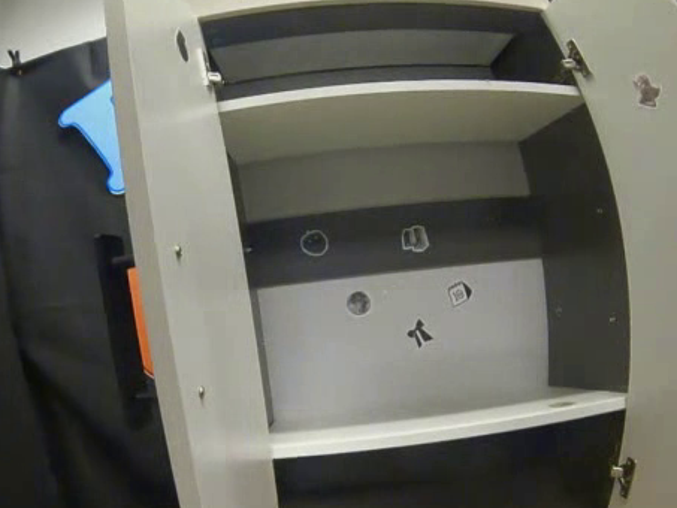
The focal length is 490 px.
Does the spot at column 212, row 387 appear closer to the camera than the spot at column 384, row 157 in this picture? Format: JSON
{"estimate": true}
Does the spot at column 67, row 357 appear closer to the camera than the spot at column 568, row 341 in this picture? Format: JSON
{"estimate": false}
Does the spot at column 437, row 67 appear closer to the camera than the spot at column 198, row 437 in this picture? Format: JSON
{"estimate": false}
Estimate the distance between the camera and the spot at column 538, row 320. Measure in cm. Format: JSON
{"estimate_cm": 76.1}
